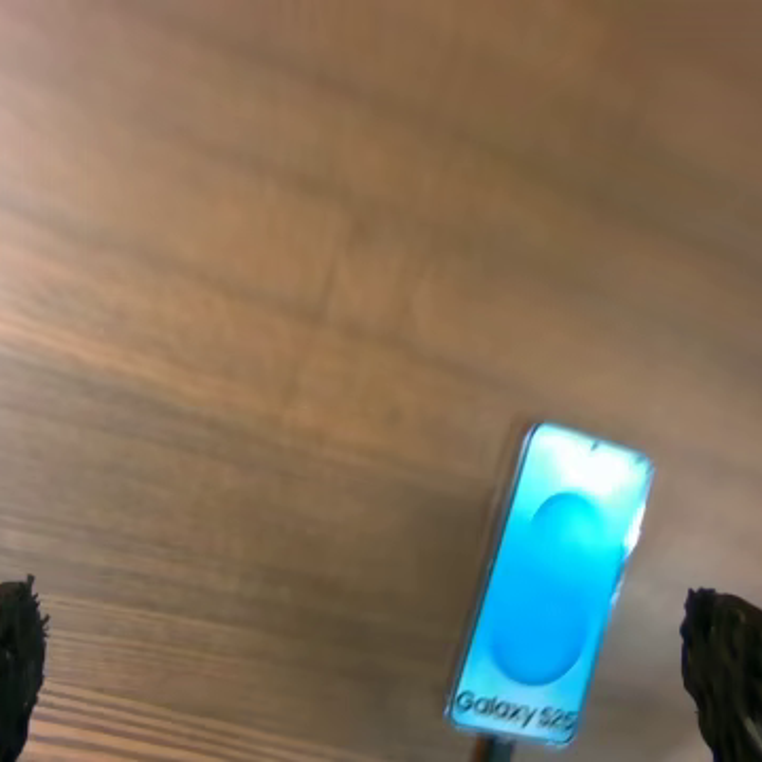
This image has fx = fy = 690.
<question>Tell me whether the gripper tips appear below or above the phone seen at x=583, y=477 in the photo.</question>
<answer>Below</answer>
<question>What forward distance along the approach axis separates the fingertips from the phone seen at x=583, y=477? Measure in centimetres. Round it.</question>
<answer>21 cm</answer>
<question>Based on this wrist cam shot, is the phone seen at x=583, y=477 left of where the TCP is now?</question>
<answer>No</answer>
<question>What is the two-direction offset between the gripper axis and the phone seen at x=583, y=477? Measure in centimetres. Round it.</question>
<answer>Right: 10 cm; down: 11 cm</answer>
